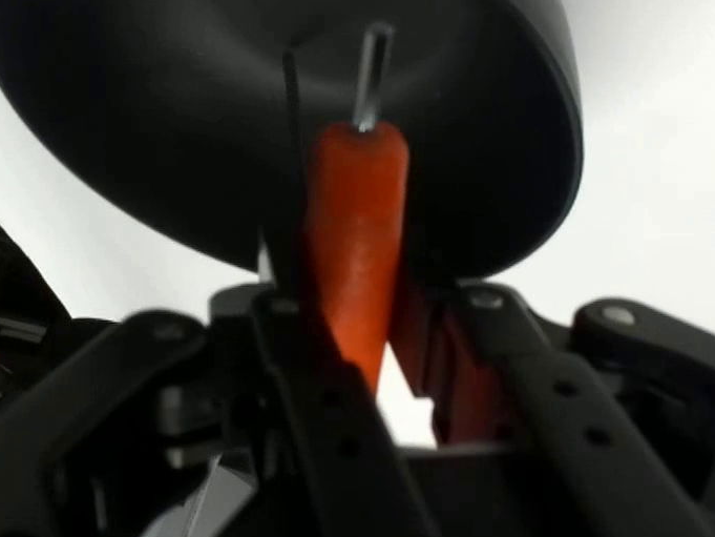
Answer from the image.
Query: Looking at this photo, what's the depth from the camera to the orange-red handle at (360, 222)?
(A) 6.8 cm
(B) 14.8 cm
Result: B
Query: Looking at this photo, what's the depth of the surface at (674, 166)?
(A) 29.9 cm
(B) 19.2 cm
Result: A
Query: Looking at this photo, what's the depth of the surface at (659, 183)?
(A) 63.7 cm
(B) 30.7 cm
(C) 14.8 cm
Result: B
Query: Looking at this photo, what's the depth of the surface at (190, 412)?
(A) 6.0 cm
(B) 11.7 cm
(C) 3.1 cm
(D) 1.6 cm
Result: B
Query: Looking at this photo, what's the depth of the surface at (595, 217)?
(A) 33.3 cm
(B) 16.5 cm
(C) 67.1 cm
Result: A
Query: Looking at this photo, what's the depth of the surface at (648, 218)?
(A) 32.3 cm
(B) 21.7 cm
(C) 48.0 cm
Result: A
